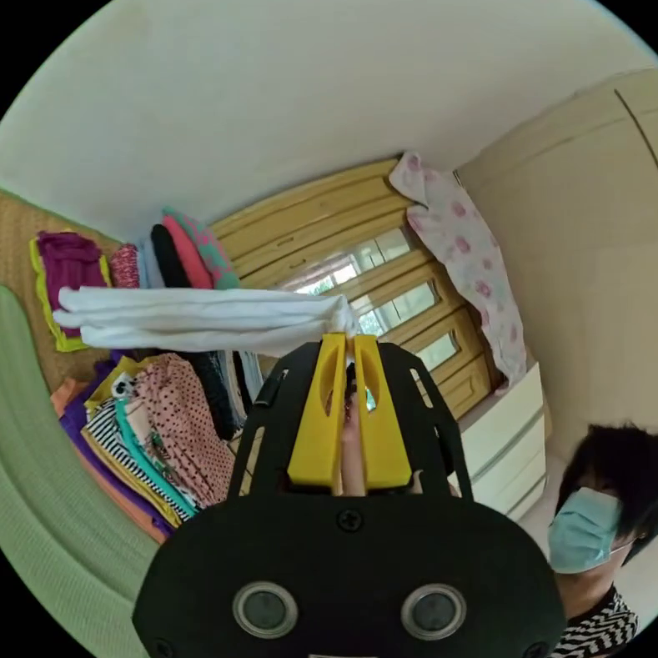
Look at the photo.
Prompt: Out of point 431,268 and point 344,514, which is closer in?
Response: point 344,514

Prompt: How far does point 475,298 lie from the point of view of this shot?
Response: approximately 1.32 metres

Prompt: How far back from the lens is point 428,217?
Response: approximately 1.40 metres

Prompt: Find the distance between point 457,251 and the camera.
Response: approximately 1.38 metres

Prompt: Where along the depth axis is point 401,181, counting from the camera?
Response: approximately 1.39 metres

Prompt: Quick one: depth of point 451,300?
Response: approximately 1.49 metres

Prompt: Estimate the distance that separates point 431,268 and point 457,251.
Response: approximately 0.21 metres

